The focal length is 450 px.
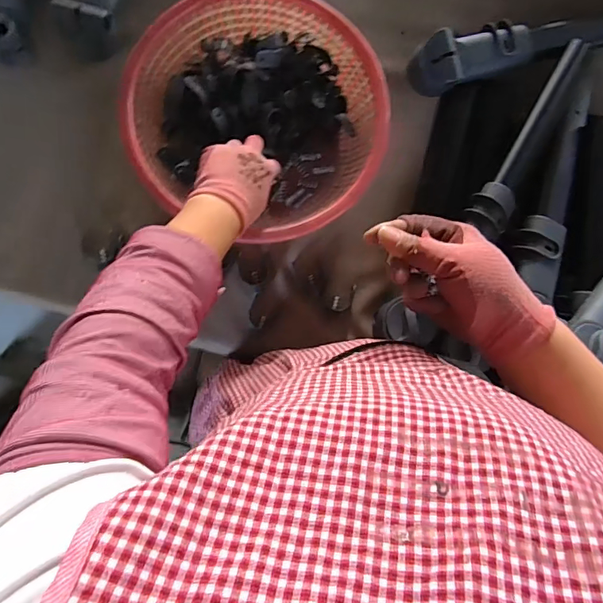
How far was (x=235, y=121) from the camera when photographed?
55.2 cm

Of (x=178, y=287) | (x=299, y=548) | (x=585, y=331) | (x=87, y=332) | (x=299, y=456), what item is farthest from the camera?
(x=585, y=331)

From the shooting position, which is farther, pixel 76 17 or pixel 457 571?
pixel 76 17

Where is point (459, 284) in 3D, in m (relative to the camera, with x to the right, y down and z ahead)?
(0.116, -0.014, 0.330)

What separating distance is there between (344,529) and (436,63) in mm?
528

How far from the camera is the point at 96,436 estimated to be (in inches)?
10.47

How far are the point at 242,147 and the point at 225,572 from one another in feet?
1.374

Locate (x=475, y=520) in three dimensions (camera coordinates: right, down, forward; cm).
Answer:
(7.3, 8.9, 19.9)

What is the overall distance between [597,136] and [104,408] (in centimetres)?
65.0

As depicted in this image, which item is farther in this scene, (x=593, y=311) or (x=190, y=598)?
(x=593, y=311)

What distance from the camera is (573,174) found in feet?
1.869

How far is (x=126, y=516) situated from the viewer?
189mm

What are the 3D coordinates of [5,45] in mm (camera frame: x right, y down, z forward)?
(-355, -309, 518)

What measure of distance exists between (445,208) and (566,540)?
1.467 ft

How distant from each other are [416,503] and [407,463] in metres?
0.017

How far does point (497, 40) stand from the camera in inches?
21.40

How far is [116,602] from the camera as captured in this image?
17.2cm

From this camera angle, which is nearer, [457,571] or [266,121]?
[457,571]

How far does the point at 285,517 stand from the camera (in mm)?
203

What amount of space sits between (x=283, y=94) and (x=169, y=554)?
0.507 meters

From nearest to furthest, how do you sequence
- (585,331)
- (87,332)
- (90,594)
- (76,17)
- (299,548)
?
(90,594), (299,548), (87,332), (585,331), (76,17)

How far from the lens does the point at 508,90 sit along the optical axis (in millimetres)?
574

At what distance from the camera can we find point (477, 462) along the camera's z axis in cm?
22.0
